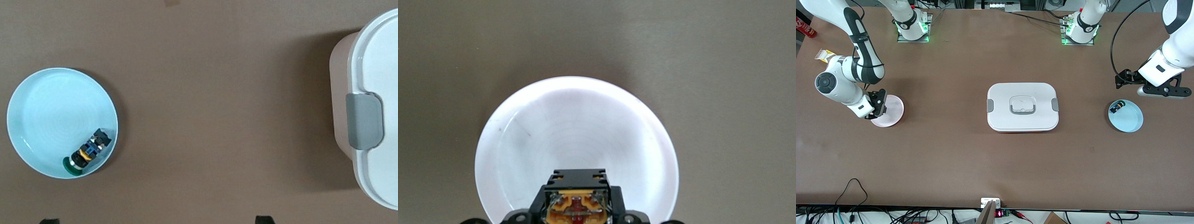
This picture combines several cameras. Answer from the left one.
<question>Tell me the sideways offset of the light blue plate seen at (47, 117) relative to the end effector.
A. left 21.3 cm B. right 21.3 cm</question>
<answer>A</answer>
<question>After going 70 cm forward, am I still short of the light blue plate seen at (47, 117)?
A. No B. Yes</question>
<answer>A</answer>
